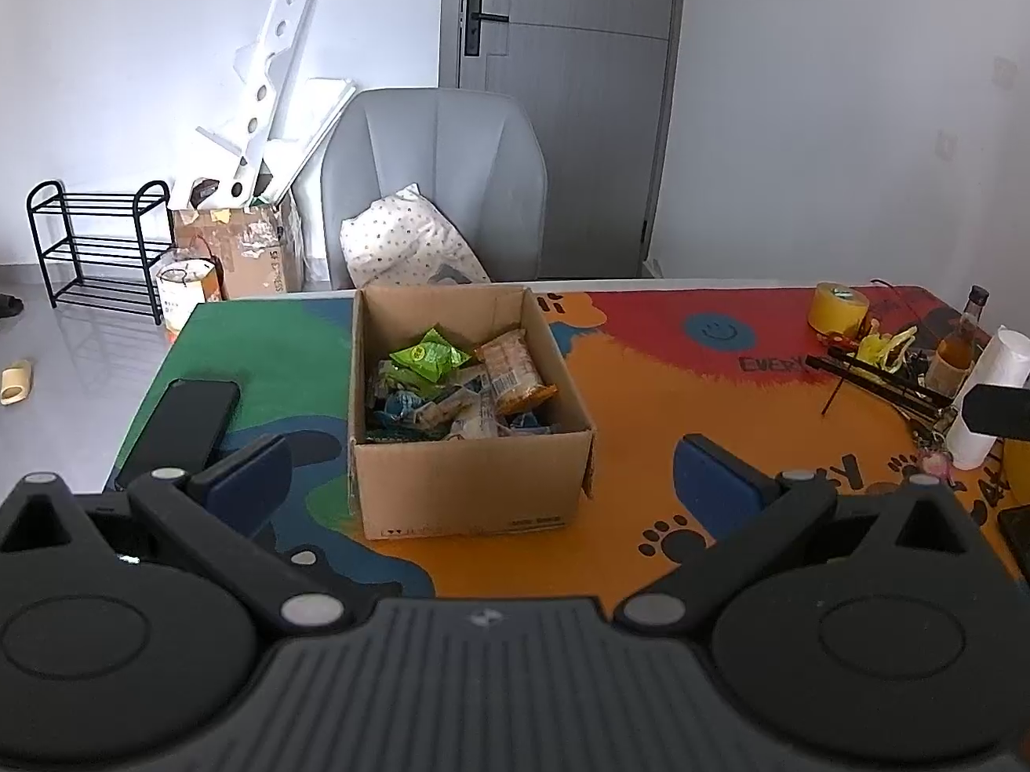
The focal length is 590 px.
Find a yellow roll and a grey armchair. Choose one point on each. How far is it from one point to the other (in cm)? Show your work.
Yellow roll: at (837, 311), depth ~ 65.2 cm
Grey armchair: at (471, 151), depth ~ 122.1 cm
Gap across the image ~ 58.3 cm
Depth gap = 122.1 - 65.2 = 56.9 cm
Total distance = sqrt(gap across the image**2 + depth gap**2) = sqrt(58.3**2 + 56.9**2) = 81.5 cm
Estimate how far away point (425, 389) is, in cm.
47.6
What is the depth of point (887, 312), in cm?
74.5
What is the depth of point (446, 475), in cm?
35.5
